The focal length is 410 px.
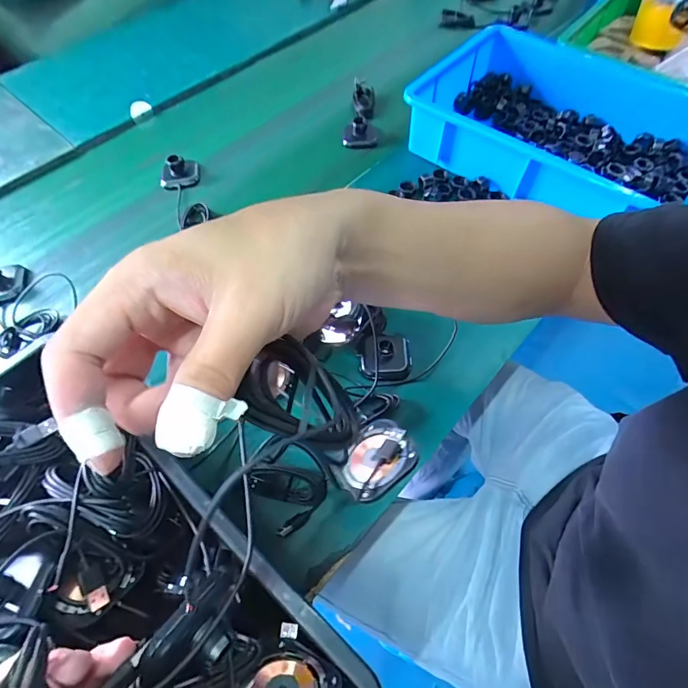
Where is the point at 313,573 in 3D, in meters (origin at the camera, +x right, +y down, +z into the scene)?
(-0.027, 0.207, 0.369)

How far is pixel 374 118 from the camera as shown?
0.72 meters

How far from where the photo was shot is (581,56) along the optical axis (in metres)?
0.69

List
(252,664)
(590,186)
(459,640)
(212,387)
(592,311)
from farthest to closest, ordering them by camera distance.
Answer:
1. (590,186)
2. (459,640)
3. (592,311)
4. (252,664)
5. (212,387)

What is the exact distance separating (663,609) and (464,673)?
0.25m

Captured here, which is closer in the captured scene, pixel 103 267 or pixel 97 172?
pixel 103 267

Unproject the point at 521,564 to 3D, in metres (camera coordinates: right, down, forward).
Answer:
(0.198, 0.245, 0.457)

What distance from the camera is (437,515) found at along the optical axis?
0.55m

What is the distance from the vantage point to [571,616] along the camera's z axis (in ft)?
1.21

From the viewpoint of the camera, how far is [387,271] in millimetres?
213

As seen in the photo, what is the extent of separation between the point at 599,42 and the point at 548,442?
2.314 ft

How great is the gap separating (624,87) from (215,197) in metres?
0.74

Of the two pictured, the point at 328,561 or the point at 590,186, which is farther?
the point at 590,186

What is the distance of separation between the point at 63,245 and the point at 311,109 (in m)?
0.50

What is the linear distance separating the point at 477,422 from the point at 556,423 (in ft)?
0.41

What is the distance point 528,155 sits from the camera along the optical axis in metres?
0.52

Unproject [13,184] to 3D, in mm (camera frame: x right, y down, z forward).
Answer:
(-515, -249, 641)

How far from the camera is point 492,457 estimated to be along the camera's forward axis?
0.56 meters

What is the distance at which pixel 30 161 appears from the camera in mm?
668

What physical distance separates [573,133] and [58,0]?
162.8 cm

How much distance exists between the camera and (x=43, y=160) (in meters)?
0.67

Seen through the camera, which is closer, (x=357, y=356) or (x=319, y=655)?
(x=319, y=655)

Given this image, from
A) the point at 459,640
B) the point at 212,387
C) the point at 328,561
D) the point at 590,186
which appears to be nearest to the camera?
the point at 212,387
